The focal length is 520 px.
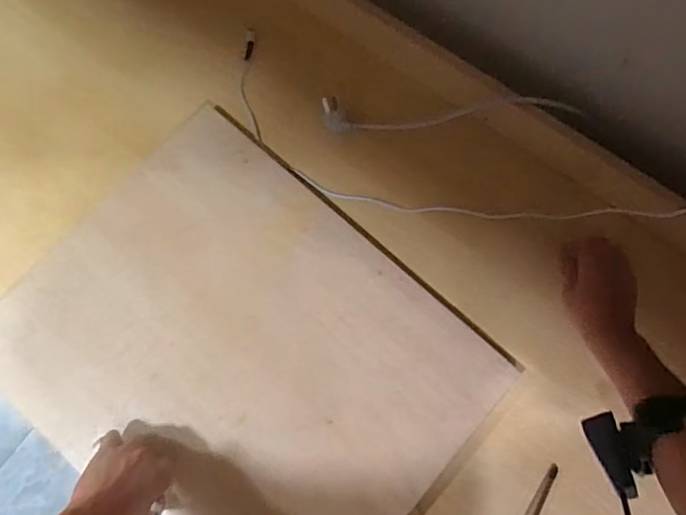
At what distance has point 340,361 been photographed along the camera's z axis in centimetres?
58.3

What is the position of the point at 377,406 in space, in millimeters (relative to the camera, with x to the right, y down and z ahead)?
(37, 166, 572)

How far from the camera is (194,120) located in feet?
2.162

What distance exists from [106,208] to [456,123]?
0.432 meters

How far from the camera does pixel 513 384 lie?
58.8 centimetres

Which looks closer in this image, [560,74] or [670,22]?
[670,22]

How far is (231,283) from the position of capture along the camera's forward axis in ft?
1.967

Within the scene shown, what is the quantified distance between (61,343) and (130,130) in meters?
0.270

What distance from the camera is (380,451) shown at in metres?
0.556

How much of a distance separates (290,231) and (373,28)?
271mm

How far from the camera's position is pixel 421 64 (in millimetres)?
642

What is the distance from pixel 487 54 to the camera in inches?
30.29

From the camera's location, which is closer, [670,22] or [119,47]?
[670,22]

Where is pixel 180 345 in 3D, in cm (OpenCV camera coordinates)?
(-18.3, 10.0, 58.1)

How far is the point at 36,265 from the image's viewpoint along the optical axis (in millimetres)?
607

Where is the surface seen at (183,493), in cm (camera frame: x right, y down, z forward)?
(-17.0, 25.1, 54.0)

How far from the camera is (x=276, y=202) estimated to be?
2.055 feet

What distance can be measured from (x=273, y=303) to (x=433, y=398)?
0.210m

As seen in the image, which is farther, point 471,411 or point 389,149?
point 389,149

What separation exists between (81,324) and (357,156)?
383 millimetres

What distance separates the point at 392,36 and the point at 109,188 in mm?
388
